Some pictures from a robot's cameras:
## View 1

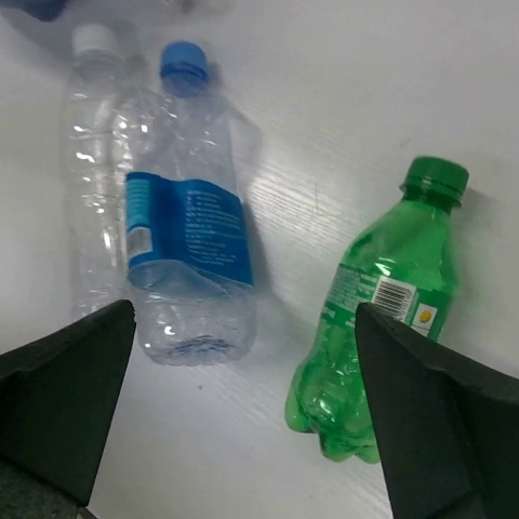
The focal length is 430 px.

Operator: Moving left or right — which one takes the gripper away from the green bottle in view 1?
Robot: left
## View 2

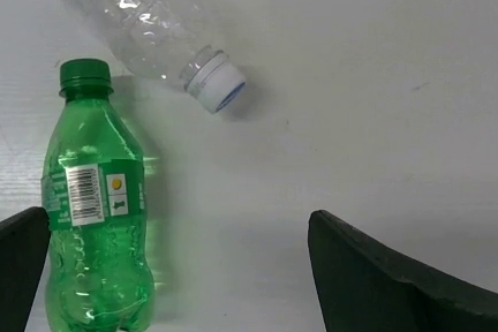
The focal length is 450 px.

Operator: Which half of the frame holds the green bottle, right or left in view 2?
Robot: left
